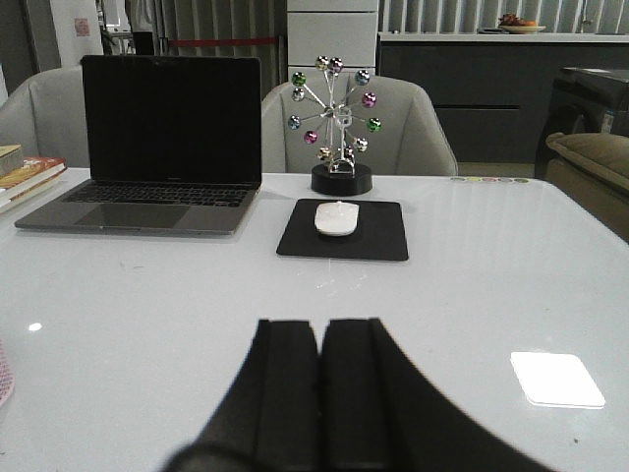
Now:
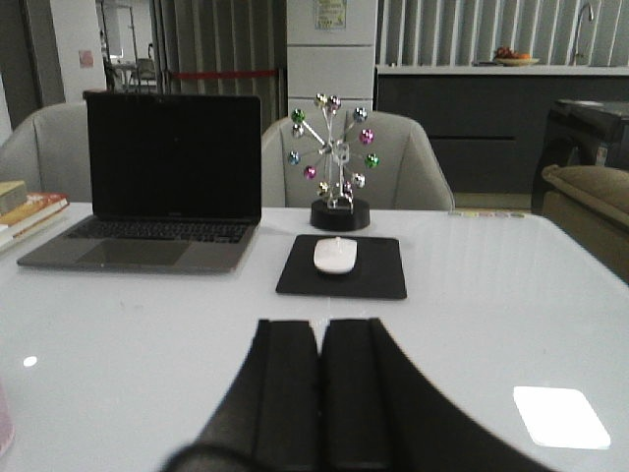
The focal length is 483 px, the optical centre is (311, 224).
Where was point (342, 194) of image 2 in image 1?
[343, 158]
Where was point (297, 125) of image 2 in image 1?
[297, 88]
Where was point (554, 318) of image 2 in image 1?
[557, 279]
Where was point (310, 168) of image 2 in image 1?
[311, 133]
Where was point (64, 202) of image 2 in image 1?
[61, 166]
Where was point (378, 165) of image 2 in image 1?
[381, 129]
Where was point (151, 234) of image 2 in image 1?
[150, 198]
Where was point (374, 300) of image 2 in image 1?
[375, 262]
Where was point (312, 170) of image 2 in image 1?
[313, 135]
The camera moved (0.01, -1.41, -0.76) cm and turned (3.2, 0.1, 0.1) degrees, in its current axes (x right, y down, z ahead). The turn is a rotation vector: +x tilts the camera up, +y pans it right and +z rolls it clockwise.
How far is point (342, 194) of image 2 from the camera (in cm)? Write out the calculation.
Same point in image 1: (343, 158)
Lens distortion: small
Without the rotation = (343, 158) rotated by (-3.2, -0.1, -0.1) degrees = (342, 185)
Shift in y = 185 - 194 = -9 px, too small to triangulate
Depth by eye: about 82.7 cm
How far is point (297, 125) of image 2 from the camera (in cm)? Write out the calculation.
Same point in image 1: (297, 88)
Lens distortion: small
Without the rotation = (297, 88) rotated by (-3.2, -0.1, -0.1) degrees = (296, 117)
Shift in y = 117 - 125 = -8 px, too small to triangulate
Depth by eye: about 82.7 cm
